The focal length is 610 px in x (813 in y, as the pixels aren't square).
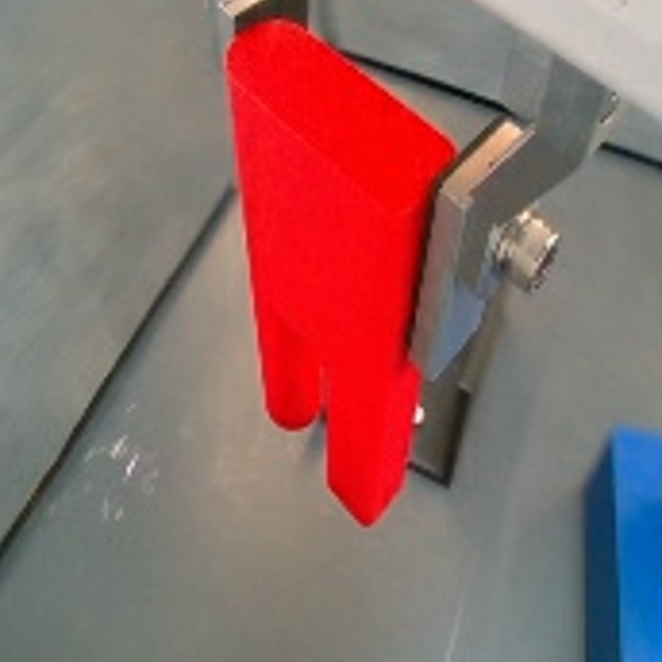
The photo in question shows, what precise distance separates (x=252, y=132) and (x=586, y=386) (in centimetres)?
33.3

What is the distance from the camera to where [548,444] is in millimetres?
379

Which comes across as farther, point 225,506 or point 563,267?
point 563,267

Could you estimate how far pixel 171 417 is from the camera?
39.1 cm

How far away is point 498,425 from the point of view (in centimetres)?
38.6

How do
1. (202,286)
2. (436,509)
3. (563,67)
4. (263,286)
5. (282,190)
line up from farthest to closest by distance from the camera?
(202,286) → (436,509) → (263,286) → (282,190) → (563,67)

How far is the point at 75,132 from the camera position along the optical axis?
0.410 metres

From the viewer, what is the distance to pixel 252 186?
14.0 centimetres

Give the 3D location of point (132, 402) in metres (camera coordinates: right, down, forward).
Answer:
(-0.132, 0.036, 0.397)

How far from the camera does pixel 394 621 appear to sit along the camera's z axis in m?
0.325

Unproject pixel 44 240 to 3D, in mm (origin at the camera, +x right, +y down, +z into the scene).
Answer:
(-185, -44, 384)

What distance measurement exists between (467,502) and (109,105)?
0.319 metres

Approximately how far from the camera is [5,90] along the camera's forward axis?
386mm

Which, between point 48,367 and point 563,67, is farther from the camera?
point 48,367

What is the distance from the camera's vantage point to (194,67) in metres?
0.485

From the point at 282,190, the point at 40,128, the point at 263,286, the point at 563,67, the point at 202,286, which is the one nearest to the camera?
the point at 563,67

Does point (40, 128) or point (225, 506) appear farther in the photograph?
point (40, 128)

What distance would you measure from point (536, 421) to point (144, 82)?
0.334 metres

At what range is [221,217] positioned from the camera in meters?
0.483

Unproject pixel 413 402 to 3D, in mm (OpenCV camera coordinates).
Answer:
(22, 14, 160)

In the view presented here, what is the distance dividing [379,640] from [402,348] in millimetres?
223

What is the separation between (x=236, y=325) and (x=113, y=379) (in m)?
0.089

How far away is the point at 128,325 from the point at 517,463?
265 mm
